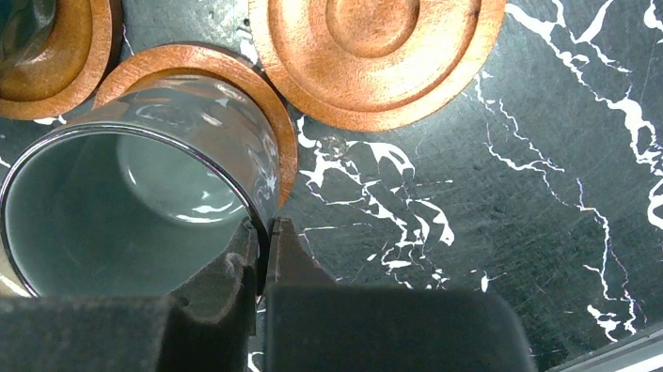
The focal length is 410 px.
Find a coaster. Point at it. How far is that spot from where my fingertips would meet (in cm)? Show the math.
Where the fingertips would meet: at (267, 227), depth ≈ 14.9 cm
Coaster: at (375, 20), depth ≈ 18.2 cm
Forward = object depth - fingertip depth = 18.2 - 14.9 = 3.3 cm
Right of the fingertips ≈ 4.7 cm
Down from the fingertips ≈ -8.9 cm
Straight-line distance = √(forward² + right² + down²) = √(3.3² + 4.7² + (-8.9)²) = 10.6 cm
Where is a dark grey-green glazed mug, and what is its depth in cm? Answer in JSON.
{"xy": [132, 191], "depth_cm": 18.3}
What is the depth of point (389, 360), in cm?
3.1
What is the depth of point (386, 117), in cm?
19.5
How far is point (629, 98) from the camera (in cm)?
19.3
